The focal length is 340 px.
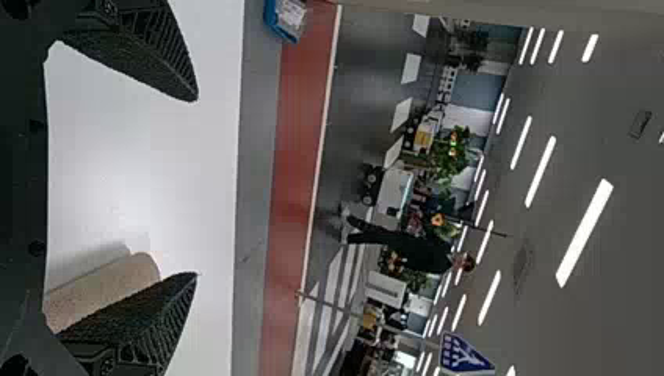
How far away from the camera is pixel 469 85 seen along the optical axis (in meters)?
13.943

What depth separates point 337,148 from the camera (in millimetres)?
3715

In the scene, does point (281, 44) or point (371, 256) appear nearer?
point (281, 44)

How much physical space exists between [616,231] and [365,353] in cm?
779.3

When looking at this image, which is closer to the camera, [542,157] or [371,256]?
[542,157]

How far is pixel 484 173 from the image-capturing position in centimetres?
1203.3

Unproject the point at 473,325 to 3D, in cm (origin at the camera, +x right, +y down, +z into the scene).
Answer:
(314.6, 308.1, 749.7)

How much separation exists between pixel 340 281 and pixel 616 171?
159.87 inches

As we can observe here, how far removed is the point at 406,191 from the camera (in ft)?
17.226

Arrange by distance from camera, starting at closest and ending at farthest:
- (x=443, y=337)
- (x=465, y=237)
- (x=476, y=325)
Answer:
(x=443, y=337) → (x=476, y=325) → (x=465, y=237)

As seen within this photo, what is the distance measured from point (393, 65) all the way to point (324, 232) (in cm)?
297.2

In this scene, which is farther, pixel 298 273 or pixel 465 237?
pixel 465 237

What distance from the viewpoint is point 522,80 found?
390.90 inches

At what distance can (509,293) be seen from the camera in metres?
5.628

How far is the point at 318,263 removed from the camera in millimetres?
4219

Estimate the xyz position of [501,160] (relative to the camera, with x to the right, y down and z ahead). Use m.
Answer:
(4.881, -0.750, 9.717)

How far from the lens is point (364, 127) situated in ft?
15.109

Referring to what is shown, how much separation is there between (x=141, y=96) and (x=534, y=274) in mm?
5473

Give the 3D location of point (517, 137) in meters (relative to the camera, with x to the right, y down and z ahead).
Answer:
(4.620, -1.236, 8.408)

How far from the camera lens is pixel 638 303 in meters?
2.502

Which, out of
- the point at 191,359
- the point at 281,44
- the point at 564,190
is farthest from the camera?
the point at 564,190

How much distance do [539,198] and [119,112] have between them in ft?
20.585

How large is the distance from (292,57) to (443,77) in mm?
13368
